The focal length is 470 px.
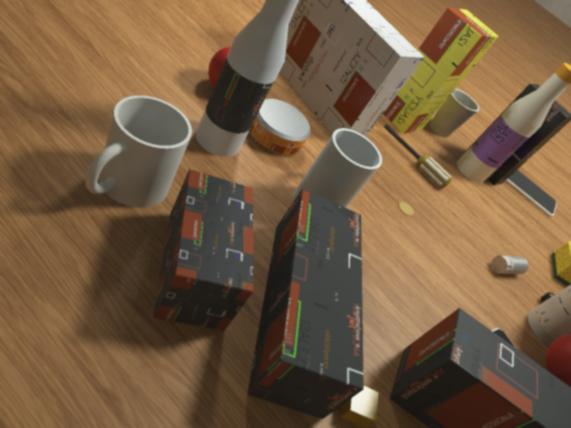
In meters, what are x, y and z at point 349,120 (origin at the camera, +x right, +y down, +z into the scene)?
(0.097, -0.141, 0.716)

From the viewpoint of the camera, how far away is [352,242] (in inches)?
19.21

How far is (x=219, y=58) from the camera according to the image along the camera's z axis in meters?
0.64

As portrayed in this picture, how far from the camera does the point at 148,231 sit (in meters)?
0.47

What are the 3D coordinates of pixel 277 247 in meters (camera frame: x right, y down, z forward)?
(-0.008, 0.036, 0.507)

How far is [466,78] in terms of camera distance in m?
1.23

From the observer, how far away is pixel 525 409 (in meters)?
0.41

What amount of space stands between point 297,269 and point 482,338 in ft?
0.61

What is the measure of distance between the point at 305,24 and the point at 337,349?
21.26 inches

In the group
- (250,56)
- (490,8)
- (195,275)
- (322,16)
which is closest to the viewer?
(195,275)

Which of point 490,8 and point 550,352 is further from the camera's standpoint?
point 490,8

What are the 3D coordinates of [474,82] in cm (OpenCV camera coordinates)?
(49.5, -34.5, 123.7)

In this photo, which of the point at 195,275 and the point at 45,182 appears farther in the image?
the point at 45,182

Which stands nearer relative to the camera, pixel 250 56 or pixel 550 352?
pixel 250 56

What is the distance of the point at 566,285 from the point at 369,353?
17.97 inches

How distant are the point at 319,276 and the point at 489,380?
171 millimetres

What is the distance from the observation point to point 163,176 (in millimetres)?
464

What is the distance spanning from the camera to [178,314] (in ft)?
1.34

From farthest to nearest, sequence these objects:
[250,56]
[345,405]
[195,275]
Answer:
[250,56], [345,405], [195,275]

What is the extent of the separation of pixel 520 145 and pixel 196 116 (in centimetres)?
55.6

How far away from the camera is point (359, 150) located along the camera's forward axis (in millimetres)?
577

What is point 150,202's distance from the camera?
0.49 metres

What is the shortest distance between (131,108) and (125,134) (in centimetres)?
5.5
